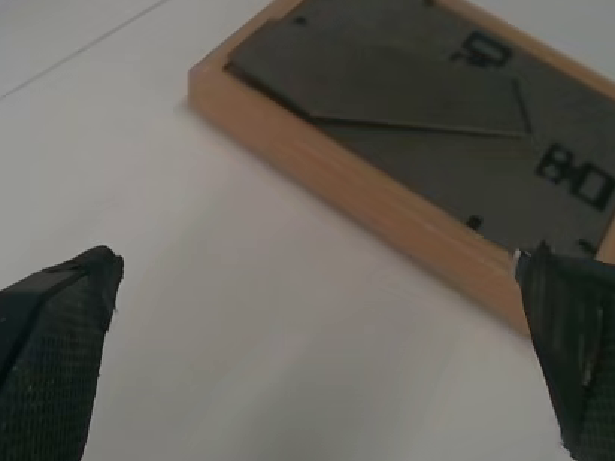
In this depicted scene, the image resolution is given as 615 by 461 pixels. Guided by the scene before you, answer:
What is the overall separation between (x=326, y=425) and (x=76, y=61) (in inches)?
7.66

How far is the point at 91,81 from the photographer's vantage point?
10.25 inches

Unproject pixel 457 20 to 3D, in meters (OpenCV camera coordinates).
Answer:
(0.070, -0.099, 0.279)

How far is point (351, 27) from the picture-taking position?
0.27 meters

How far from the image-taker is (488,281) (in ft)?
0.72

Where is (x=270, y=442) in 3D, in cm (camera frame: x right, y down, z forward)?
(-1.2, 6.9, 19.1)

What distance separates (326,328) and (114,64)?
6.18 inches

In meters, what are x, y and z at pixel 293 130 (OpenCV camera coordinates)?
(-0.006, -0.040, 0.234)

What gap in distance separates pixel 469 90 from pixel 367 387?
0.440 ft

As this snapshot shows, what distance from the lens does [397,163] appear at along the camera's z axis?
232 millimetres

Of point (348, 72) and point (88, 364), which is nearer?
point (88, 364)

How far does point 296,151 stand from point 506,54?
0.369 feet

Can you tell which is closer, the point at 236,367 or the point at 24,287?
the point at 24,287

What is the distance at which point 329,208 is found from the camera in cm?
24.3

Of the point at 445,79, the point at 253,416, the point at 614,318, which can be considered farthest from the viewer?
the point at 445,79

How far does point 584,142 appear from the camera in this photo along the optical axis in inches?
9.88

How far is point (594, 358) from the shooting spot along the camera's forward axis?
0.264 ft

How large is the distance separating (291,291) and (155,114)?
101mm

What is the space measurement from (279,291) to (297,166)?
0.173 feet

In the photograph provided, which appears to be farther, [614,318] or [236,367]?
[236,367]

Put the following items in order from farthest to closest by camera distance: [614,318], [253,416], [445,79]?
[445,79], [253,416], [614,318]

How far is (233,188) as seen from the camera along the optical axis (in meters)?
0.24

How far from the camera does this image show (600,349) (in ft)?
0.26
